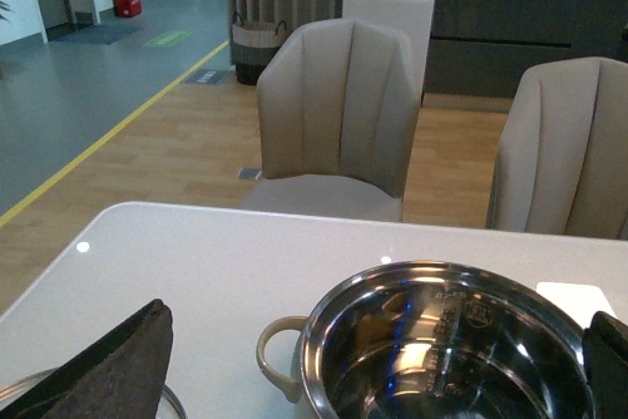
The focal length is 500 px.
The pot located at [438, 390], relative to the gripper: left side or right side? Right, judging by the image.
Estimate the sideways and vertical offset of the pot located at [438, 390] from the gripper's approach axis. It's 9.2 cm to the right and 30.0 cm down.
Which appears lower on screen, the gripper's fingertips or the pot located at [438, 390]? The pot located at [438, 390] is lower in the image.
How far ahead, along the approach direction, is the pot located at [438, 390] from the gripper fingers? 24.1 cm from the fingertips.
